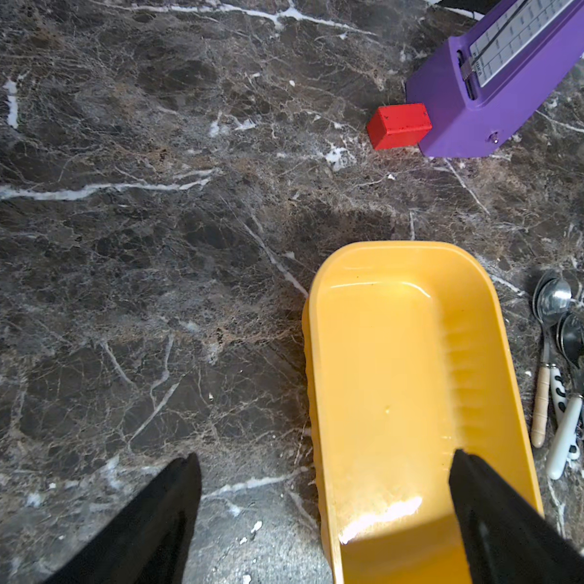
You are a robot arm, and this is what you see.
<question>From the camera's perspective, if the gripper moves sideways to knock the red block located at x=398, y=126 aside, is the gripper side closest to the red block located at x=398, y=126 its right or left?</question>
<answer>right</answer>
<question>To slide the red block located at x=398, y=126 toward the centre of the photo, which side of it should you push on, left or right?</question>
<answer>right</answer>
<question>Hooking the purple stand located at x=472, y=124 and towing it leftward across the picture would take it which way, away from the centre or toward the centre?</question>
<answer>toward the centre</answer>
